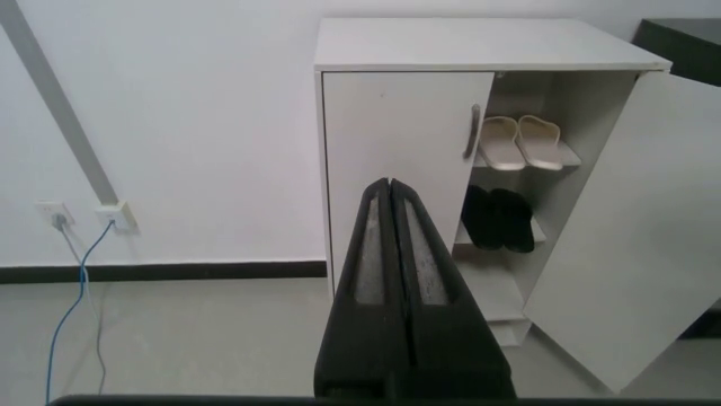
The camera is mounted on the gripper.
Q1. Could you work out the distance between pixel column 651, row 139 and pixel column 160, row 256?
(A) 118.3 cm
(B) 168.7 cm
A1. A

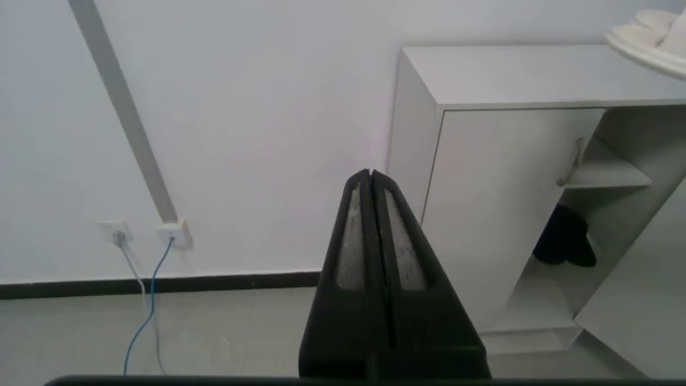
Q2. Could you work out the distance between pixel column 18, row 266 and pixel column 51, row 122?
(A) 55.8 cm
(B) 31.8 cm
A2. A

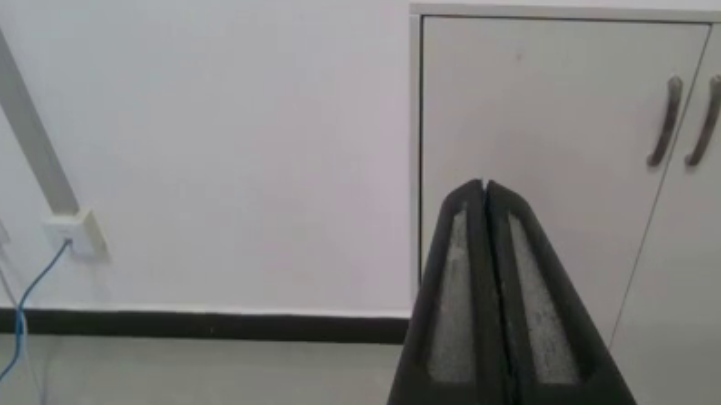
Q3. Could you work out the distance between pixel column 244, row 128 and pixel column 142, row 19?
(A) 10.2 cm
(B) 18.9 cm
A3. B

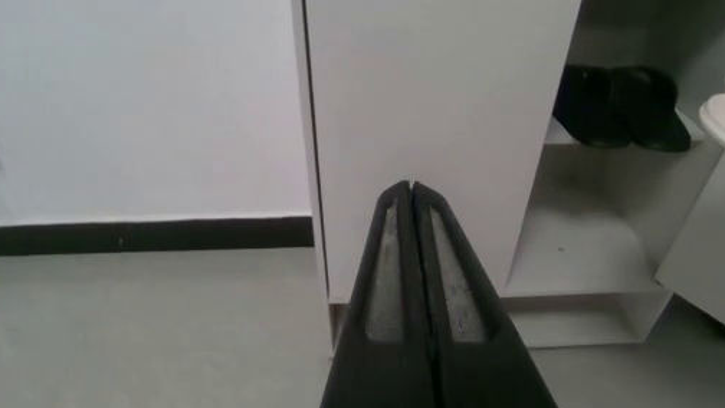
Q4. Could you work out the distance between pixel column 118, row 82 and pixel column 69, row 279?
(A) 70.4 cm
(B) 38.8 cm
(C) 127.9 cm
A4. B

